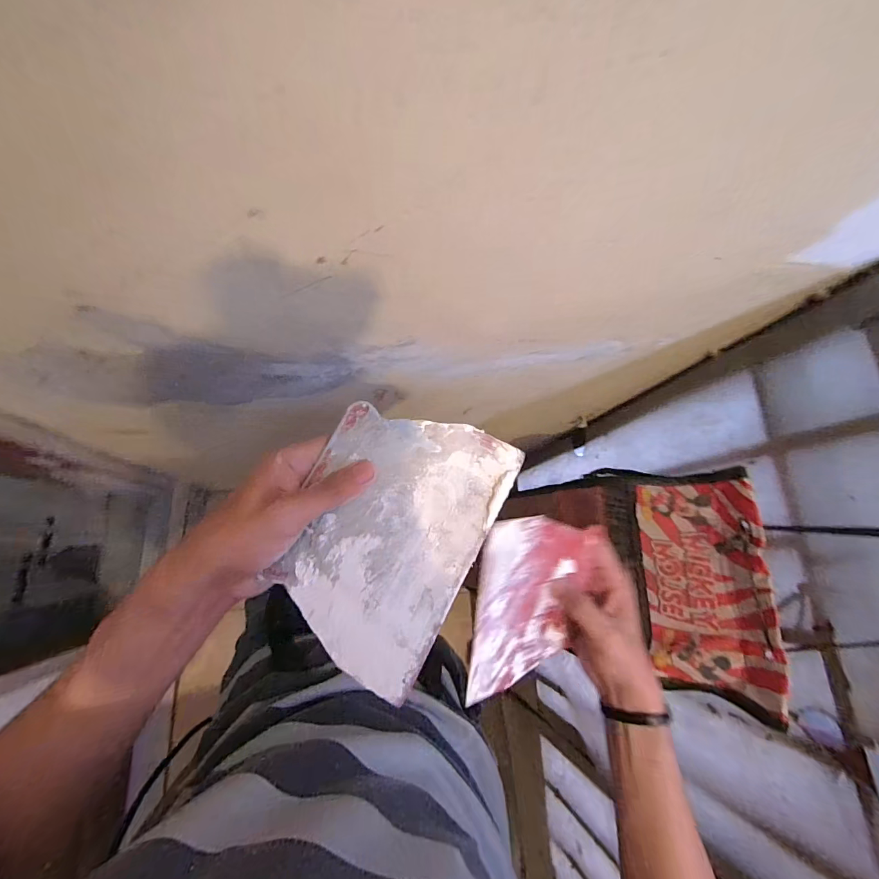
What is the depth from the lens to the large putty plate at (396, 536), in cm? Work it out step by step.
Edge pixels: (470, 425), (346, 675)
True size parallel to the image plane ≈ 18.8 cm
Size in the image = √((470 − 346)² + (675 − 425)²) = 279 px
Focal length ≈ 410 px
Depth = focal length × true size ÷ size in the image = 410 × 18.8 ÷ 279 = 27.6 cm
